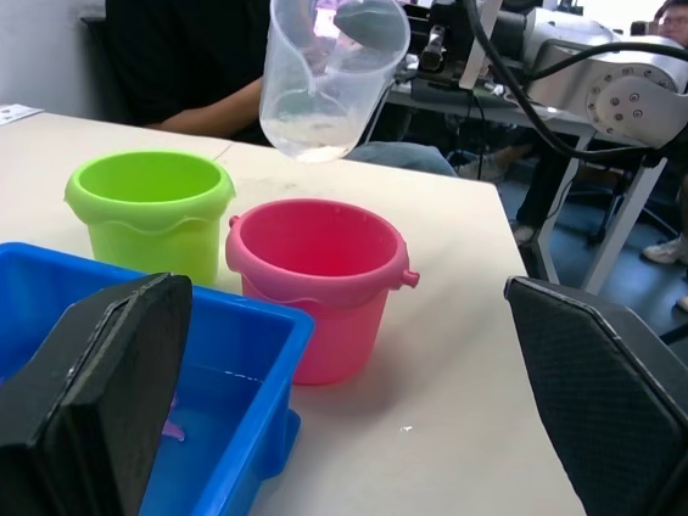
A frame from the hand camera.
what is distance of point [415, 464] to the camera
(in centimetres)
28.5 centimetres

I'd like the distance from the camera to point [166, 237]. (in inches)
13.5 inches

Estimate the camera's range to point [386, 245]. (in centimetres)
34.8 centimetres

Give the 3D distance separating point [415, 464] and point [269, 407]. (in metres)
0.124 metres

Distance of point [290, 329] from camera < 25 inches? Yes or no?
yes

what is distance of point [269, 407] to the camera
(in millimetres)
207 millimetres

